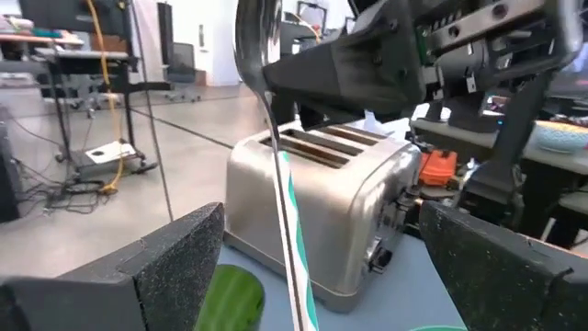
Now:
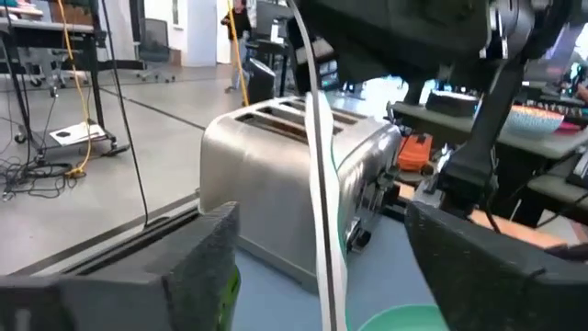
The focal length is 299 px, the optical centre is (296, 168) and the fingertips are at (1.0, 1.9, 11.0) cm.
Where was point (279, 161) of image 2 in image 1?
[300, 182]
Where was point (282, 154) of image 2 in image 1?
[303, 174]
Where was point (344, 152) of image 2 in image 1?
[364, 172]
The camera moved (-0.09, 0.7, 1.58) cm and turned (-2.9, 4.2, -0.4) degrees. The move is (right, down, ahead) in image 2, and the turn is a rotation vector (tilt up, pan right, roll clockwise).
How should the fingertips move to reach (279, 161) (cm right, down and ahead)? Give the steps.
Match in image 1: (300, 182)
Lens distortion: small
With the camera's turn undone = (300, 182) rotated by (2.9, -4.2, 0.4) degrees = (278, 167)
Disparity in y = 167 - 161 = 6 px, too small to triangulate
Depth by eye ≈ 36.9 cm
Right of the camera = (x - centre x) × depth / focal length = (279 - 296) × 36.9 / 299 = -2.1 cm
Down from the camera = (y - centre y) × depth / focal length = (161 - 168) × 36.9 / 299 = -0.9 cm
From the fingertips = (right, down, depth) - fingertips = (-2.1, -0.9, 36.9) - (1.0, 1.9, 11.0) = (-3.1, -2.8, 25.9) cm
Between the fingers? no
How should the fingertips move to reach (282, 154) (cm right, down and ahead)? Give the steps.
Match in image 1: (303, 174)
Lens distortion: small
With the camera's turn undone = (303, 174) rotated by (2.9, -4.2, 0.4) degrees = (281, 159)
Disparity in y = 159 - 154 = 5 px, too small to triangulate
Depth by eye ≈ 37.1 cm
Right of the camera = (x - centre x) × depth / focal length = (282 - 296) × 37.1 / 299 = -1.7 cm
Down from the camera = (y - centre y) × depth / focal length = (154 - 168) × 37.1 / 299 = -1.7 cm
From the fingertips = (right, down, depth) - fingertips = (-1.7, -1.7, 37.1) - (1.0, 1.9, 11.0) = (-2.7, -3.6, 26.1) cm
Between the fingers? no
